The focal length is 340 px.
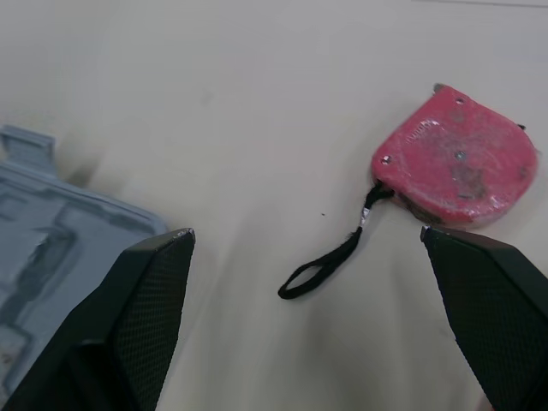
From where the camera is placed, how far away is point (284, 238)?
0.16m

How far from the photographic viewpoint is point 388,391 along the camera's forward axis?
12.0 cm

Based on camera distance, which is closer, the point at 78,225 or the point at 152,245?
the point at 152,245

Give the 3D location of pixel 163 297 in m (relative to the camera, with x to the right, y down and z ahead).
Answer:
(-0.026, 0.021, 0.076)

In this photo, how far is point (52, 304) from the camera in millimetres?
161

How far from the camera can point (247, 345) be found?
5.59 inches

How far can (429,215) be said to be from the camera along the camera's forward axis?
5.45 inches

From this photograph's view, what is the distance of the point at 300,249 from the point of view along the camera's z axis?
0.15m

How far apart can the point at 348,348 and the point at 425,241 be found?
0.183 ft

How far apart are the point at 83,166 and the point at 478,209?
21.3 centimetres

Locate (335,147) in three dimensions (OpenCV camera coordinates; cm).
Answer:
(3.0, -3.1, 17.5)

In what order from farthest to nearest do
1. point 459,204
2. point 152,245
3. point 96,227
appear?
1. point 96,227
2. point 459,204
3. point 152,245

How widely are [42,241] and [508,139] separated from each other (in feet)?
0.72

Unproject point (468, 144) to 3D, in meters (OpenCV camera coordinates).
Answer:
(0.082, -0.027, 0.142)

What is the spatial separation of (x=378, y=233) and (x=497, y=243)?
73mm

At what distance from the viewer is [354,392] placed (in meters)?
0.12

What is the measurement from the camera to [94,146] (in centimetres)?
21.0

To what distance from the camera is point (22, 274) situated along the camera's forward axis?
16.1cm

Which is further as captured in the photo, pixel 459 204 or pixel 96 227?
pixel 96 227

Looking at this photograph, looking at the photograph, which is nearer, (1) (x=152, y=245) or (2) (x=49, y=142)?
(1) (x=152, y=245)

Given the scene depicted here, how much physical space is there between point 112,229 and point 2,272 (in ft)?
0.18

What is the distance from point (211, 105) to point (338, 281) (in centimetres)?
13.1

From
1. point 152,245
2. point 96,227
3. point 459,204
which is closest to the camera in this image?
point 152,245
